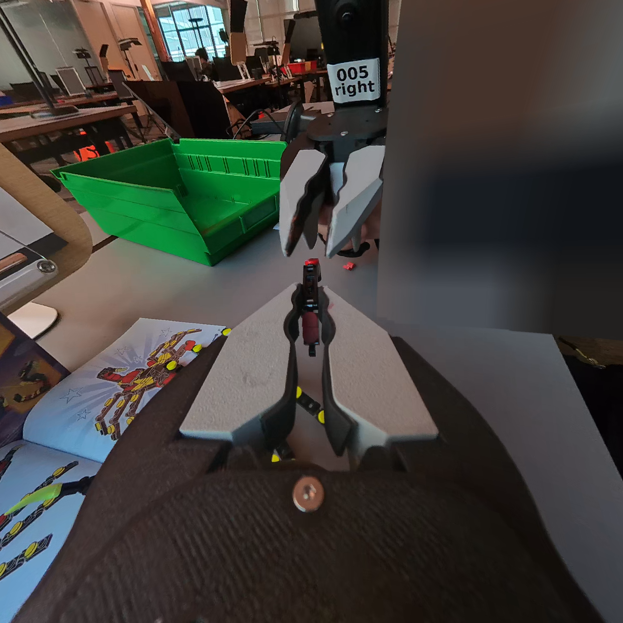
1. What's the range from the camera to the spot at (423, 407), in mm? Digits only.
71
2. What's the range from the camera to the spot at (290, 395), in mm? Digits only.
74
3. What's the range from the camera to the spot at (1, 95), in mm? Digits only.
3893
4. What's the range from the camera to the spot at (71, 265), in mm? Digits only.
266
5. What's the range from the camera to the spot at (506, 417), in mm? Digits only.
177
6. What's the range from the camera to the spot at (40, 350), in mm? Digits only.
195
